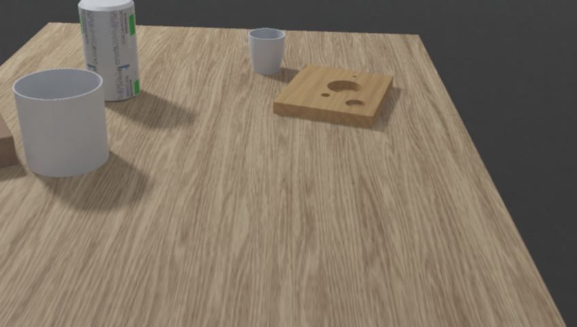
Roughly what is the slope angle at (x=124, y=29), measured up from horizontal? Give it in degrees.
about 90 degrees
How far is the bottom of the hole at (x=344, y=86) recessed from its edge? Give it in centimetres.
about 1 cm
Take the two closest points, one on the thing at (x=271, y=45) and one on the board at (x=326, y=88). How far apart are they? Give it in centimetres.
about 3 cm
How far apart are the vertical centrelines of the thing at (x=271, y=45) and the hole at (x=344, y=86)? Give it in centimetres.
about 14 cm
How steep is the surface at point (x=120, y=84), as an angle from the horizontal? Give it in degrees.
about 90 degrees
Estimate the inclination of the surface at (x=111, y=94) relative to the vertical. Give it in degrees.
about 0 degrees
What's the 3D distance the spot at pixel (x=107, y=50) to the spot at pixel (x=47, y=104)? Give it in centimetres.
about 19 cm
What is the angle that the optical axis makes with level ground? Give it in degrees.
about 28 degrees
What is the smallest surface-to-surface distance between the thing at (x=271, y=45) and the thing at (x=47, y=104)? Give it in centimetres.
about 28 cm
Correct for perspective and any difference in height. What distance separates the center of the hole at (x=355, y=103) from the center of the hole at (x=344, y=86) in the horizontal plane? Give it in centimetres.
about 6 cm
